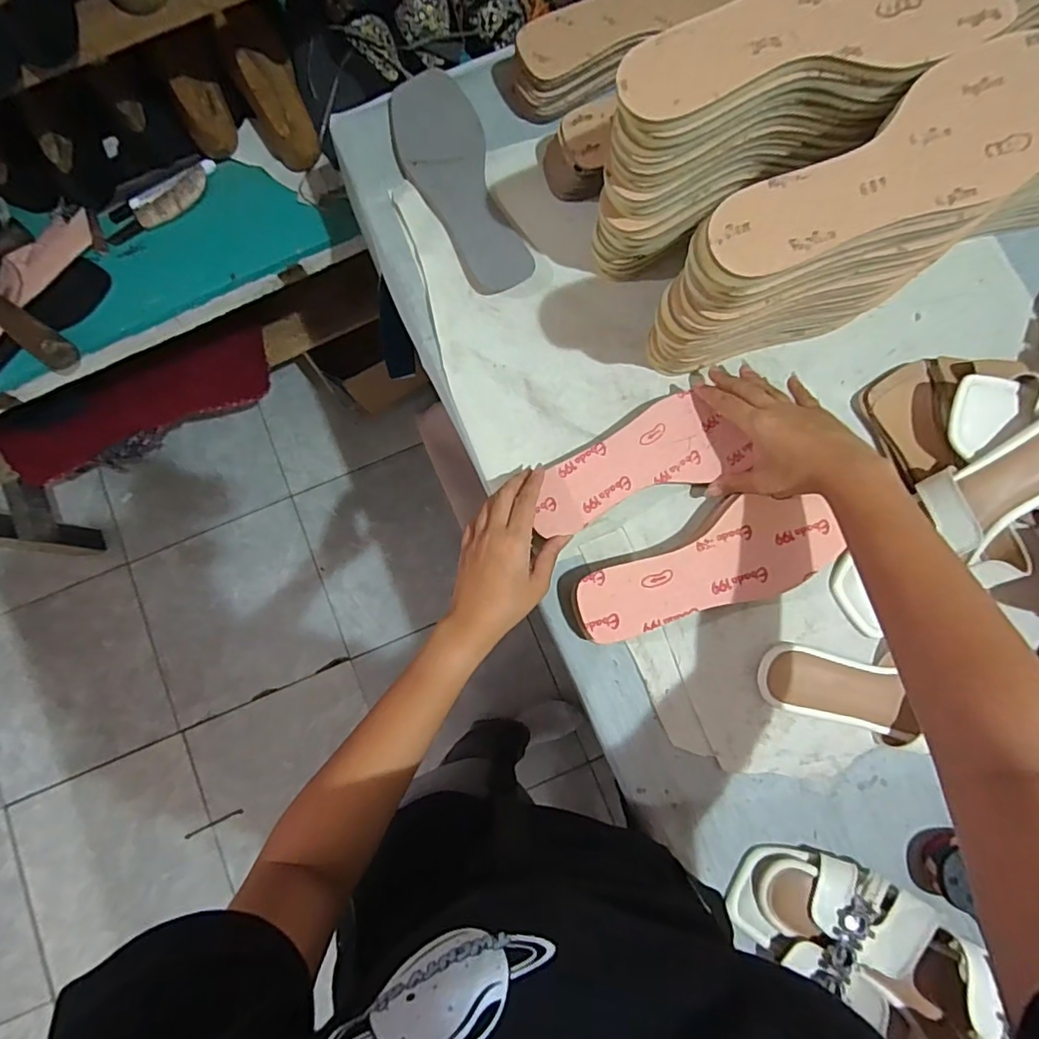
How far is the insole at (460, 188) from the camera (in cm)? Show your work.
Endpoints: (414, 77), (500, 293)
Physical size ≈ 22.5 cm
Apparent size = √((500 - 414)² + (293 - 77)²) = 232 px
Focal length ≈ 550 px
Depth = focal length · physical size / apparent size = 550 · 22.5 / 232 = 53.3 cm
